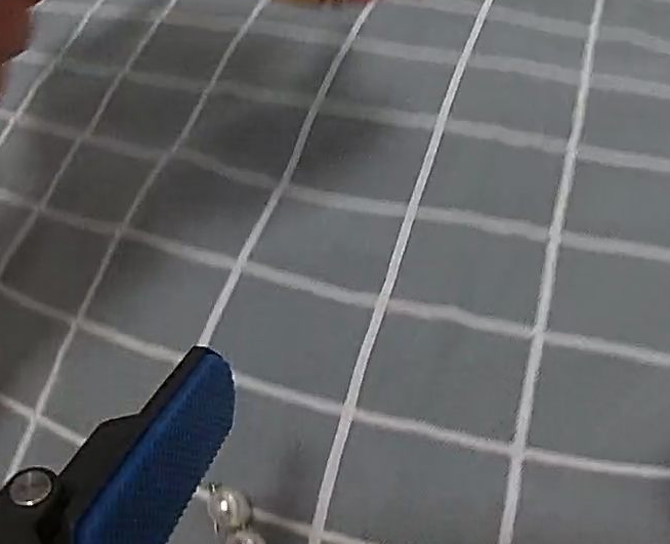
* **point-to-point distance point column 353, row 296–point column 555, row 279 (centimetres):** 6.3
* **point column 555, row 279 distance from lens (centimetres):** 18.9
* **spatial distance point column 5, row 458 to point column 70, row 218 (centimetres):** 9.5
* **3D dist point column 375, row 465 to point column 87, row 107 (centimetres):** 19.7
